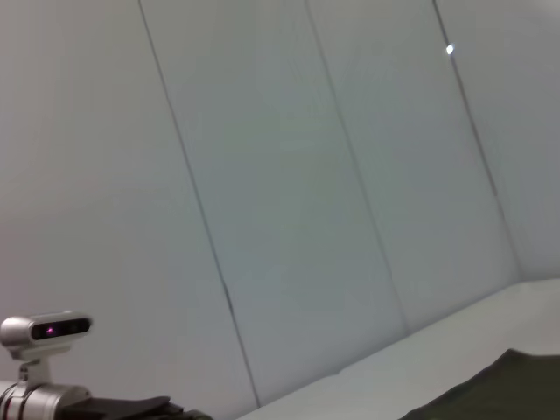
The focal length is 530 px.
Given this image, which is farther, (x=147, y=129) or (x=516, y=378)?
(x=147, y=129)

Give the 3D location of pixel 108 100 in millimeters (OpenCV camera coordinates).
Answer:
(-312, -197, 941)

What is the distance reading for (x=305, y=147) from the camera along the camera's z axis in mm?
1120

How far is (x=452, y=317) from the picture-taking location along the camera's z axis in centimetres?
118.9

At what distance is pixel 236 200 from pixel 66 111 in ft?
1.10

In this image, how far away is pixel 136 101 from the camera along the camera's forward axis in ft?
3.17

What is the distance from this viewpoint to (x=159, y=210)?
3.104ft

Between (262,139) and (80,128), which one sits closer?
(80,128)

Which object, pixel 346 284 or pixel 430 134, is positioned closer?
pixel 346 284

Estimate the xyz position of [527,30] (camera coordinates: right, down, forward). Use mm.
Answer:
(517, -388, 1142)

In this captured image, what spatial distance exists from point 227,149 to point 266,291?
0.29 meters

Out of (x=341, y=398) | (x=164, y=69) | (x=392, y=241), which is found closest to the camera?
(x=341, y=398)

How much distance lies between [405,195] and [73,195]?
71.1 cm

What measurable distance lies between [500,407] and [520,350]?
0.701 feet

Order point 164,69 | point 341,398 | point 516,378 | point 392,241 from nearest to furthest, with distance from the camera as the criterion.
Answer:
point 516,378
point 341,398
point 164,69
point 392,241

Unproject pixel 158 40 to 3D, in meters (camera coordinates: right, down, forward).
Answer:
(-0.239, -0.325, 1.014)

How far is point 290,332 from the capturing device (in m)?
1.02

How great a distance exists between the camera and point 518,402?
64.5cm

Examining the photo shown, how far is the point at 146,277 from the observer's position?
91.2cm

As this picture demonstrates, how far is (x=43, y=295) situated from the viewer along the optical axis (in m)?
0.84

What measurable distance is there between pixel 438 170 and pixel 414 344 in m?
0.43

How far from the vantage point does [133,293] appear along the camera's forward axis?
89.8 centimetres

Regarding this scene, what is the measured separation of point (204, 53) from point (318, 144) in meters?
0.30
